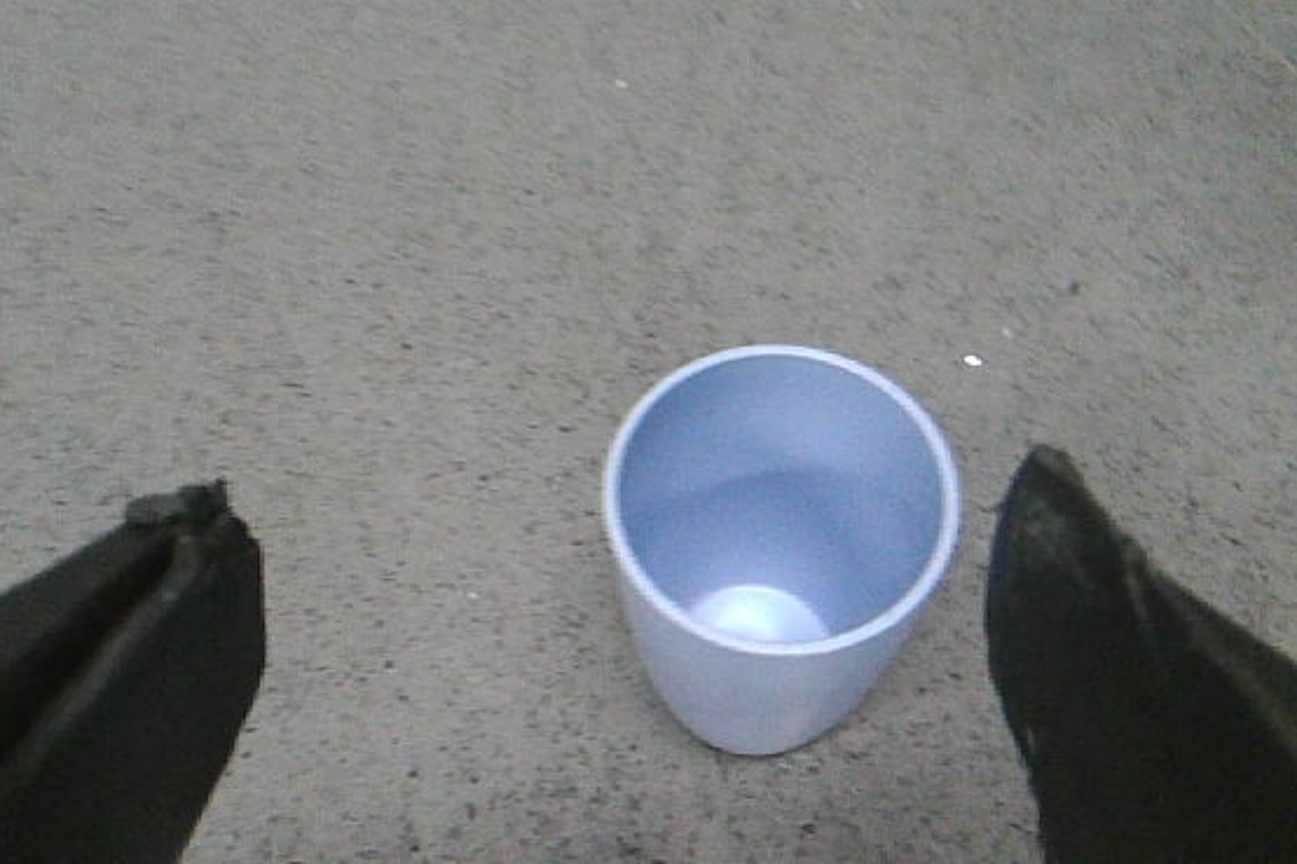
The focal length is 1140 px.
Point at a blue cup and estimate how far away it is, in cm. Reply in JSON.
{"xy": [780, 488], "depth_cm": 31.7}
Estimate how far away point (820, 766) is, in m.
0.320
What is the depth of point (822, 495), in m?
0.313
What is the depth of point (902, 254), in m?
0.439
